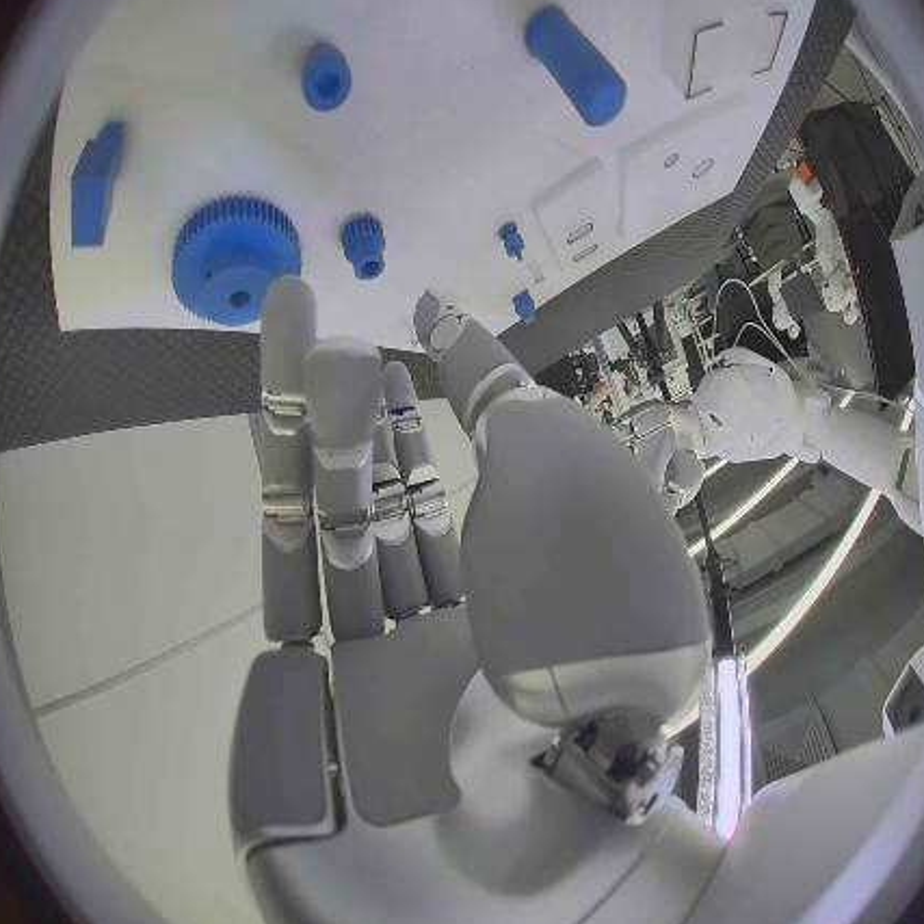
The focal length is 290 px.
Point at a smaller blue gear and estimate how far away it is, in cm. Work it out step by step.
Position in the image: (364, 243)
Edges: (362, 215), (362, 280)
Span in the image = 280 - 215 = 65 px
True span ~ 2.8 cm
Depth = focal length * true span / span in the image = 290 * 2.8 / 65 = 12.5 cm
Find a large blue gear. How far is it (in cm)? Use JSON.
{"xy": [236, 262], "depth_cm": 8.8}
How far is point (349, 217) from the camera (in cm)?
12.3
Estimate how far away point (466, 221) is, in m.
0.167
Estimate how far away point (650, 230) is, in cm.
26.1
